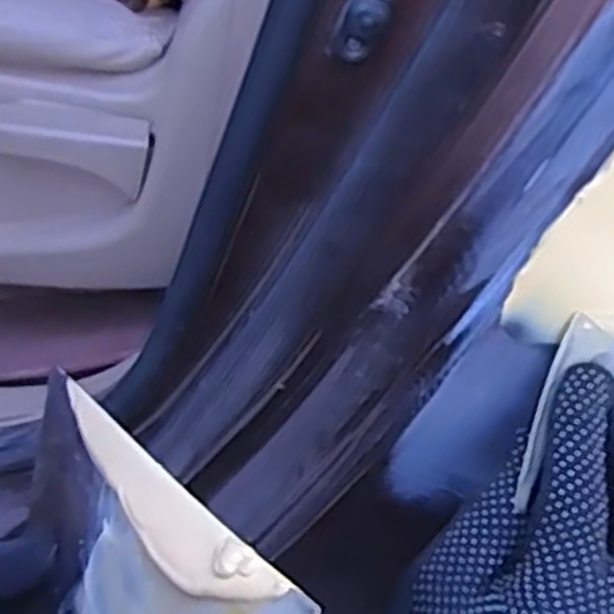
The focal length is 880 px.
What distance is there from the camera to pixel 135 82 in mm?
582

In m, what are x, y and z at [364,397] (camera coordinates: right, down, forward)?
(0.026, 0.042, 0.402)

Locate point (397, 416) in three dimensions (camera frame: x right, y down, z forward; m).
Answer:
(0.040, 0.048, 0.383)

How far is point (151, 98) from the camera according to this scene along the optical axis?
577mm

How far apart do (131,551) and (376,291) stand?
0.149 m

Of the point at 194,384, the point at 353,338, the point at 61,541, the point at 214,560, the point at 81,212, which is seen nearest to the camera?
the point at 214,560

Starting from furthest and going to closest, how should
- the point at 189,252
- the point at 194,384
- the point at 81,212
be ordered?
1. the point at 81,212
2. the point at 194,384
3. the point at 189,252

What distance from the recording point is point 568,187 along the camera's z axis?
304mm

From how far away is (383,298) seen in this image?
380mm

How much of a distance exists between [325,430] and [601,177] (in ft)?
0.619

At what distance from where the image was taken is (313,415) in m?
0.429

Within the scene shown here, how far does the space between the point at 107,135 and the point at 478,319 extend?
0.335 meters

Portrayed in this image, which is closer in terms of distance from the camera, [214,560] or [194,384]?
[214,560]

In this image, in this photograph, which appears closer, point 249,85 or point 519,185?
point 519,185

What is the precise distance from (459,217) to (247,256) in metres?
0.184

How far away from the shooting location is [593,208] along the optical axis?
0.298 m

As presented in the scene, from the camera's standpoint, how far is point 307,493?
44.4cm

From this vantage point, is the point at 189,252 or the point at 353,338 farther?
the point at 189,252

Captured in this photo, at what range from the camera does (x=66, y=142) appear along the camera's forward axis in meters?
0.586

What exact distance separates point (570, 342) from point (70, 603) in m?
0.220

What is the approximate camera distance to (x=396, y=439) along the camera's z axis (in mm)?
384

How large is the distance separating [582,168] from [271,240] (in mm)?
218

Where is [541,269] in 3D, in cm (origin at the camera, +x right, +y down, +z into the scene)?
(8.4, -1.3, 31.5)
